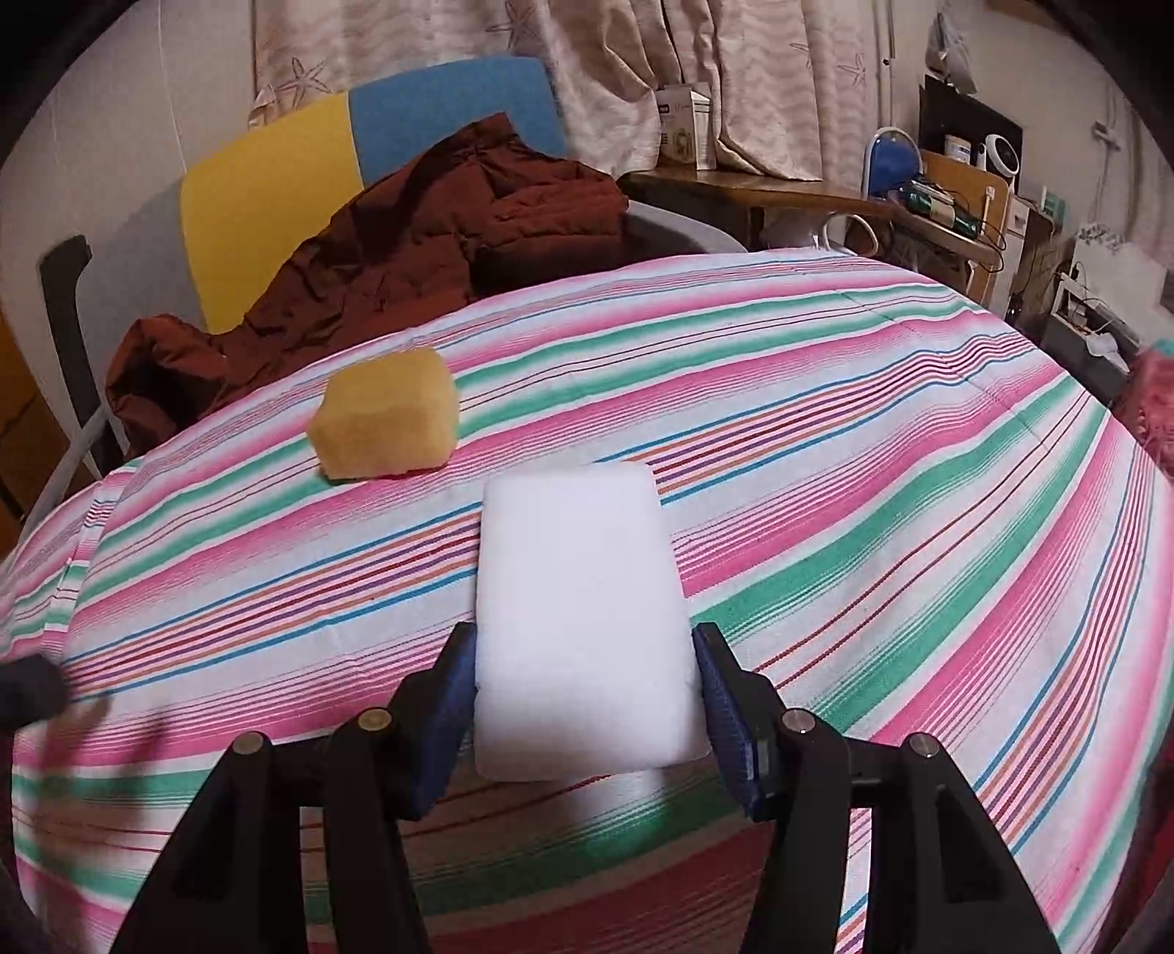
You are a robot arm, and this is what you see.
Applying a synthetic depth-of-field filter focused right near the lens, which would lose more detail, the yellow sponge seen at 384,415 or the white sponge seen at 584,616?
the yellow sponge

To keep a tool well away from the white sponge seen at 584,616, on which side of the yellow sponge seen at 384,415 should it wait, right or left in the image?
left

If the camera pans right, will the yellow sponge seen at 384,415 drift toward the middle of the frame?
no

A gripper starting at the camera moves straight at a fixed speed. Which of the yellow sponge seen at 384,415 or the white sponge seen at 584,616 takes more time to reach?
the yellow sponge

